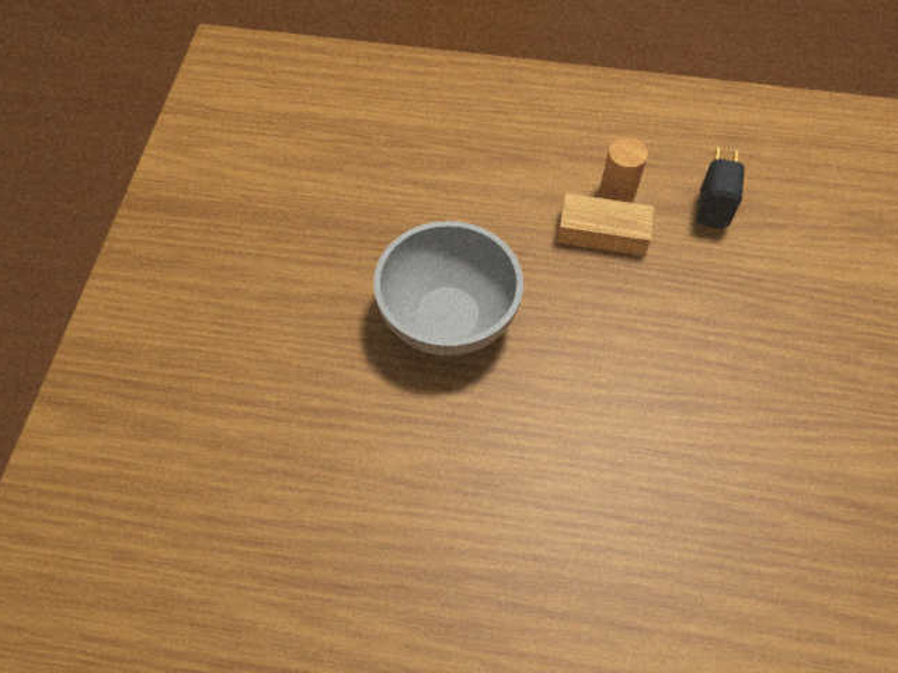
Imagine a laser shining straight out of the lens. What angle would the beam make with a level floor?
Around 60°.
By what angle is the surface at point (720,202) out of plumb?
Around 2°.
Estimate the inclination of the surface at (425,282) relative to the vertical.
Around 51°.
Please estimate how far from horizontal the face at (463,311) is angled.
Around 0°.
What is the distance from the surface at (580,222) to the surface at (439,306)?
Around 112 mm.
